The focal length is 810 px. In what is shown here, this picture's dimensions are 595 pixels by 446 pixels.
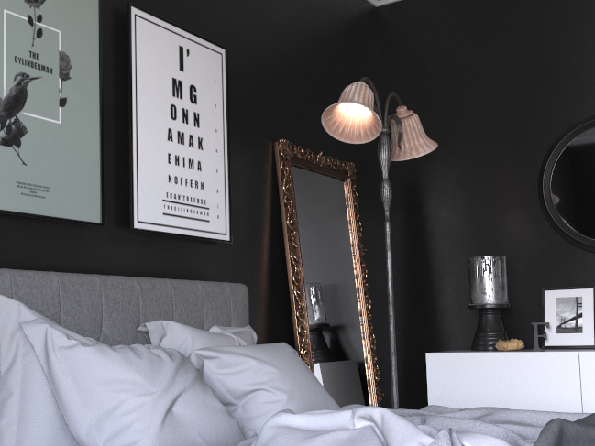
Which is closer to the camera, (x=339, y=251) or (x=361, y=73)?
(x=339, y=251)

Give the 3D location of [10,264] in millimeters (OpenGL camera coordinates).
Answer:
(-1119, -160, -3101)

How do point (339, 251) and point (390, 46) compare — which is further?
point (390, 46)

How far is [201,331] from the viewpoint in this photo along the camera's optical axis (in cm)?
358

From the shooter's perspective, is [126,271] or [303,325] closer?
[126,271]

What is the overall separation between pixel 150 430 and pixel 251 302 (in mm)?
1993

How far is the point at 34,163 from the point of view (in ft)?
10.5

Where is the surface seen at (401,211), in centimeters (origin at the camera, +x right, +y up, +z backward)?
(77, 9, -614)

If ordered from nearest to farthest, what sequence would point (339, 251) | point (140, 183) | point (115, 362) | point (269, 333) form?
1. point (115, 362)
2. point (140, 183)
3. point (269, 333)
4. point (339, 251)

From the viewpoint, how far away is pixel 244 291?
4.20 m

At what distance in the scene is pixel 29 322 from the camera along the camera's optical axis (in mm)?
2773

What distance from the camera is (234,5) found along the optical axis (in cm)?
467

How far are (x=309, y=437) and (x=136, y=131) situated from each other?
6.40 ft

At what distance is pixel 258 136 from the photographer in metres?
4.75

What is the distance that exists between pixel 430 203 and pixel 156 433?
3.83 metres

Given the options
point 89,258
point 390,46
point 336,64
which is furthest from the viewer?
point 390,46

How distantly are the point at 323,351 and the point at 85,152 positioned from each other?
82.6 inches

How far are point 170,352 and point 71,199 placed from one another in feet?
2.60

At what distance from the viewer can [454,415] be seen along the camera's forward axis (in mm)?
2973

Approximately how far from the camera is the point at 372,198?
6034 mm

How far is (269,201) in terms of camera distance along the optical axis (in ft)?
15.7

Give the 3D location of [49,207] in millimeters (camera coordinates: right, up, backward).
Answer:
(-1006, 64, -3238)

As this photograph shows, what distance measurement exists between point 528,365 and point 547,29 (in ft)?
7.67
